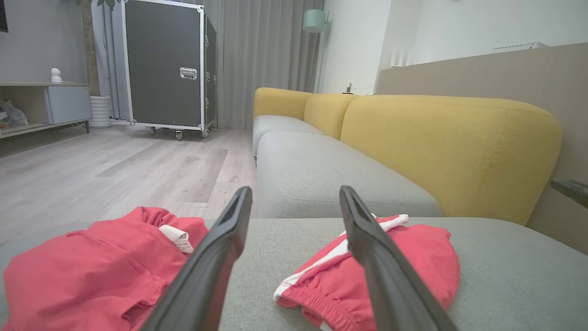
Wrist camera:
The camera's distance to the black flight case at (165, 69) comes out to 2.133 meters.
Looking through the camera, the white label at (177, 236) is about 0.266 meters away.
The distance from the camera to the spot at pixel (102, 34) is 2.683 meters.
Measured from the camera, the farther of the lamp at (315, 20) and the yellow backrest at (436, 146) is the lamp.
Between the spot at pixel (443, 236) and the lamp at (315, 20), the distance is 3.172 meters.
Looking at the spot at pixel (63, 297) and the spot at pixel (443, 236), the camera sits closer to the spot at pixel (63, 297).
